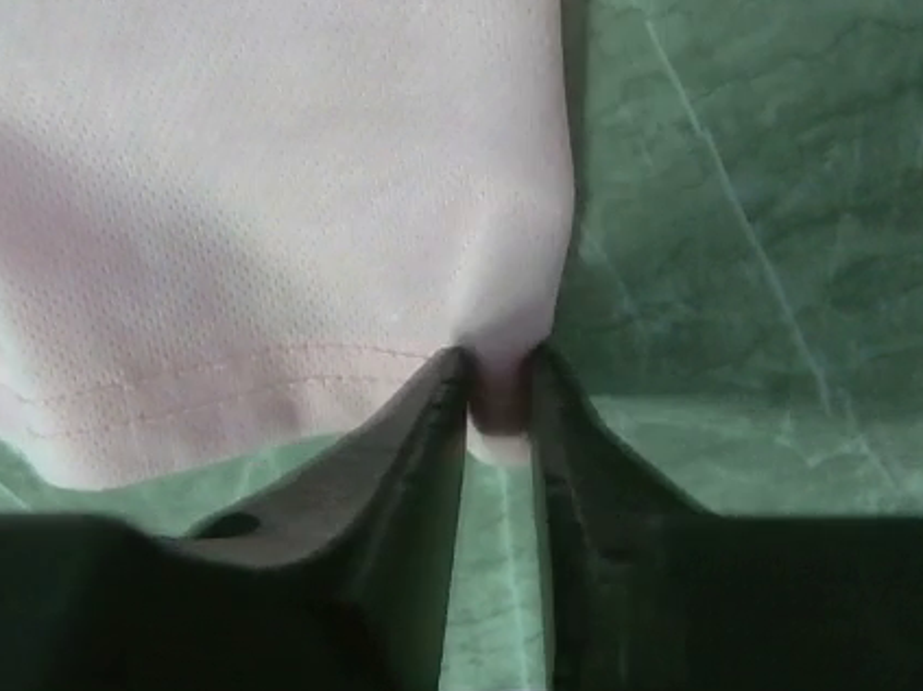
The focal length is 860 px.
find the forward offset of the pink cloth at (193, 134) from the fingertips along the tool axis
1.9 centimetres
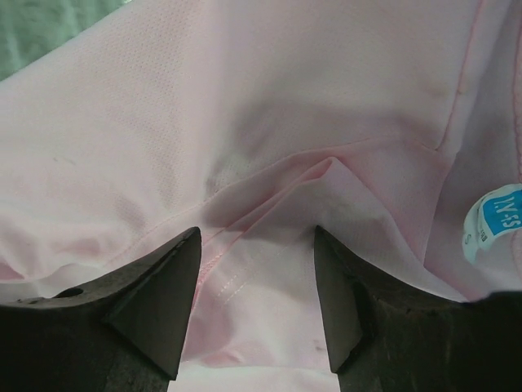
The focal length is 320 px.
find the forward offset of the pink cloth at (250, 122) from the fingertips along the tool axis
2.5 centimetres
